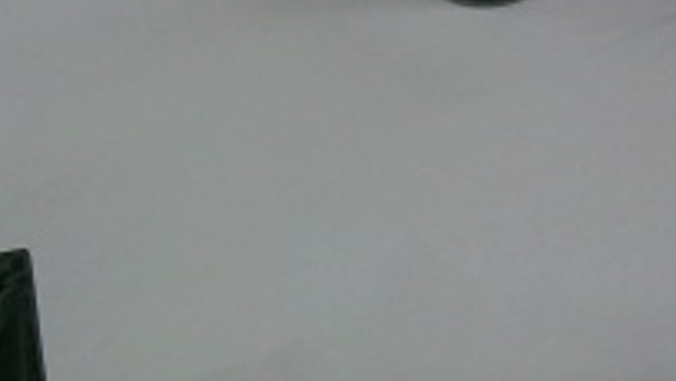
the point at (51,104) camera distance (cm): 24.7
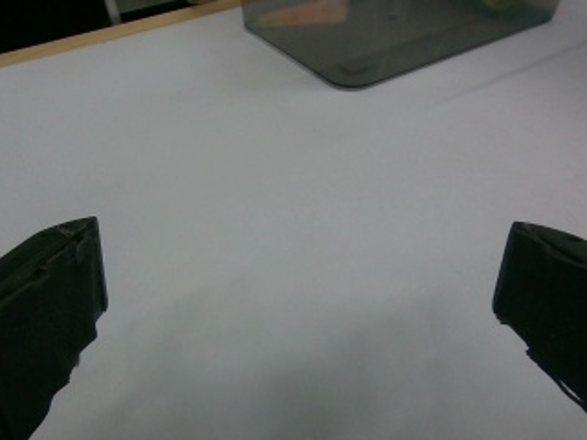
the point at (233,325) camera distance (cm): 15.3
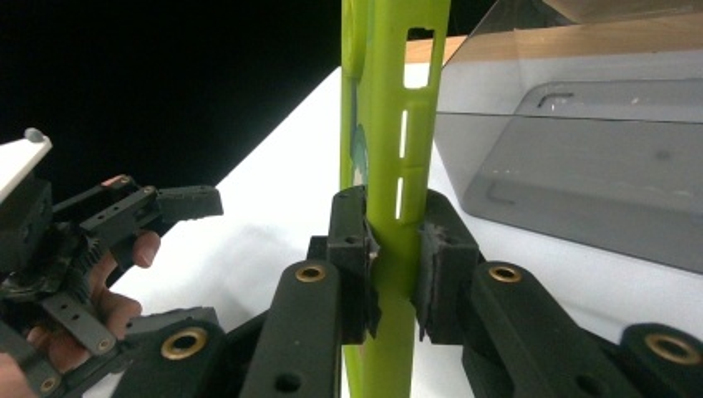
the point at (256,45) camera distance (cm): 86.6
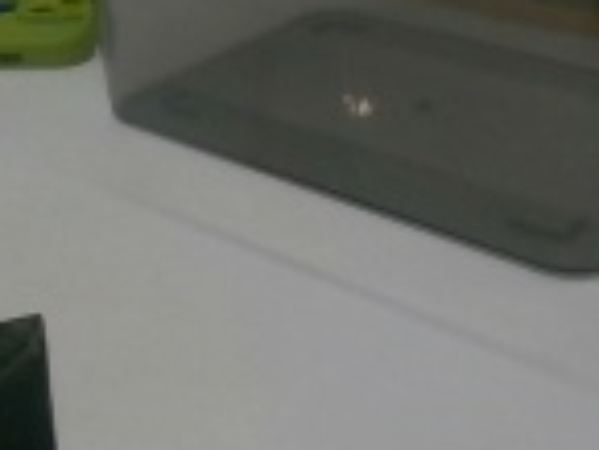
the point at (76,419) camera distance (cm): 23.1
